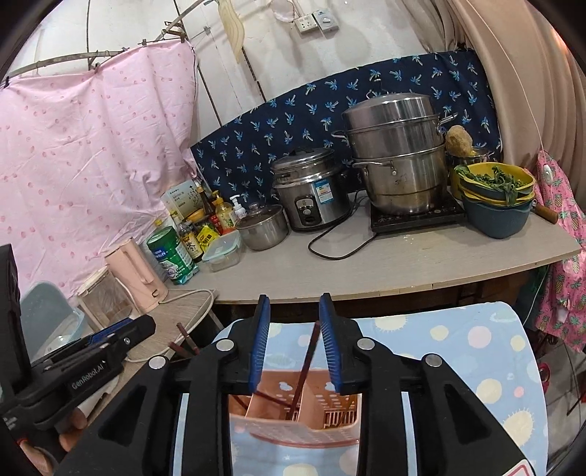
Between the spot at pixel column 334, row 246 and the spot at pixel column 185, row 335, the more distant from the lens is the spot at pixel column 334, row 246.
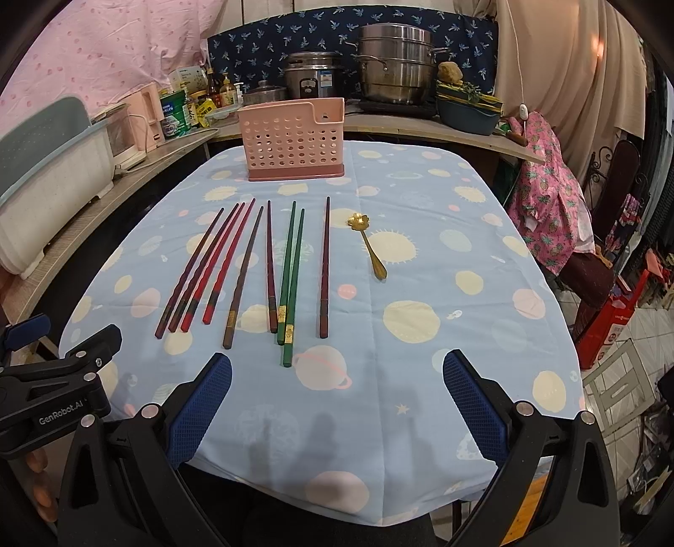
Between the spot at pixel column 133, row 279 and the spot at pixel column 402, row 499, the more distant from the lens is the spot at pixel column 133, row 279.
